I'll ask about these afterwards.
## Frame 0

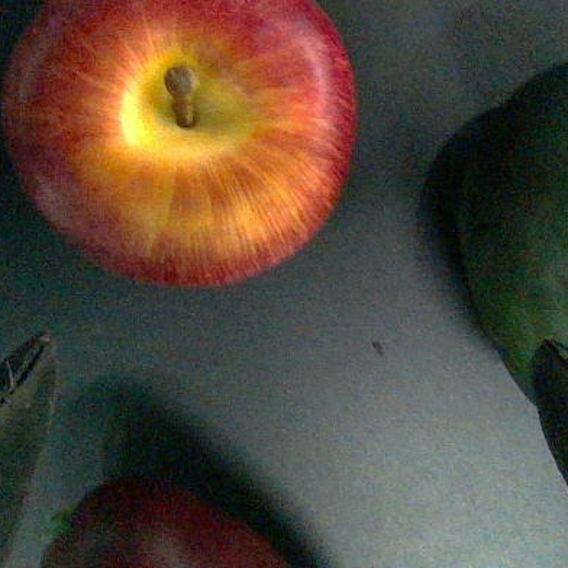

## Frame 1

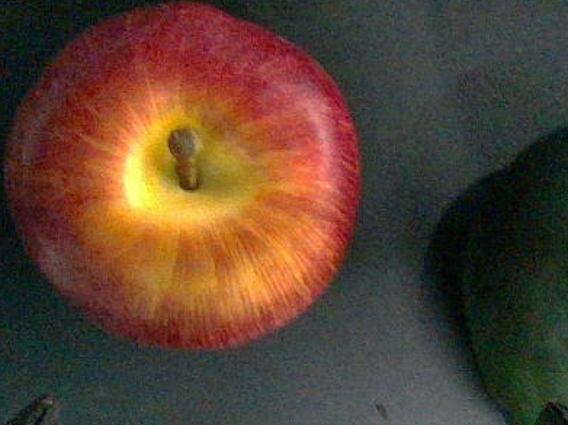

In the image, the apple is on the left.
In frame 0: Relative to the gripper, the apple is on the left.
